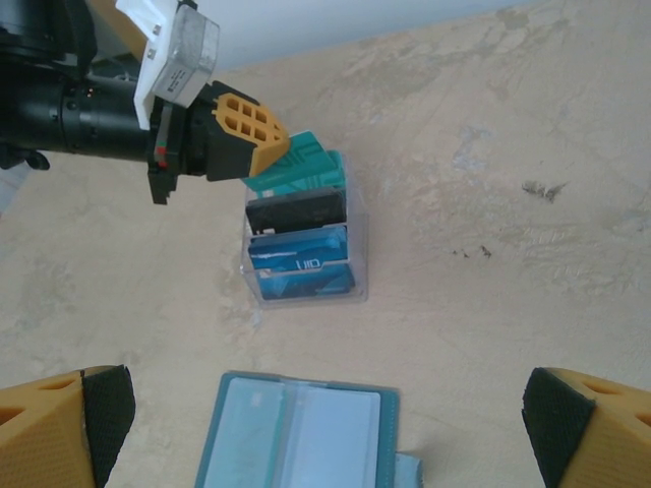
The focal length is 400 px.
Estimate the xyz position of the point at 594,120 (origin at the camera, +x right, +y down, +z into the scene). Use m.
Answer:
(0.246, -0.110, 0.360)

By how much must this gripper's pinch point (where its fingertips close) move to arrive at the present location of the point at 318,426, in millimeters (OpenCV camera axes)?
(-4, 109, 214)

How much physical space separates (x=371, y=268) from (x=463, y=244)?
0.083 meters

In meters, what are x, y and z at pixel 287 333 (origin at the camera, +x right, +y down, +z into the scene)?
(-0.033, 0.084, 0.364)

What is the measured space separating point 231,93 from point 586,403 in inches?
11.47

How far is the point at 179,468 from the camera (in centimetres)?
33.8

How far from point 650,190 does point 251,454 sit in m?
0.377

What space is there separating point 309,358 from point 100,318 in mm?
272

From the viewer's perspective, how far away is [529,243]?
326mm

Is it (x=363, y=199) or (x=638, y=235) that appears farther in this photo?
(x=363, y=199)

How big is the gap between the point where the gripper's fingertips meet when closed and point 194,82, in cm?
20.6

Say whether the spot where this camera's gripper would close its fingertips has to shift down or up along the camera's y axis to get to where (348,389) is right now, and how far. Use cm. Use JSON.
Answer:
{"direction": "down", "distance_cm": 8.3}

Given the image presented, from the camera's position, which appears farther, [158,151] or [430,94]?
[430,94]

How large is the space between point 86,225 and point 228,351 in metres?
0.329

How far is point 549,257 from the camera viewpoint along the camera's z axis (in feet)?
1.033

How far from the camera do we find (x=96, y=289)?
487 mm

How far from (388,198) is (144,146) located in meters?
0.225

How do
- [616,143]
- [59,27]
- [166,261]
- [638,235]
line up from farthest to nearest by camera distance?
[166,261] → [616,143] → [638,235] → [59,27]

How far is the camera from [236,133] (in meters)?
0.284

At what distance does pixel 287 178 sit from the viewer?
0.365 meters

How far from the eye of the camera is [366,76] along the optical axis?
0.503m

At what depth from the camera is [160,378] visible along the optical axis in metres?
0.390

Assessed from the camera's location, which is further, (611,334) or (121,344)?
(121,344)

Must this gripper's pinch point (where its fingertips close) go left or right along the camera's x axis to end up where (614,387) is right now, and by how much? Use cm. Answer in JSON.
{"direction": "right", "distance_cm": 5.7}

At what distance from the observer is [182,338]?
40.4cm

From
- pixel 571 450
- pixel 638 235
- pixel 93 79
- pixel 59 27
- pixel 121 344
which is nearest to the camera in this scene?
pixel 571 450

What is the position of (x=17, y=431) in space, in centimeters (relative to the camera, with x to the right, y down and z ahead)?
(-4.9, 3.0, 6.4)
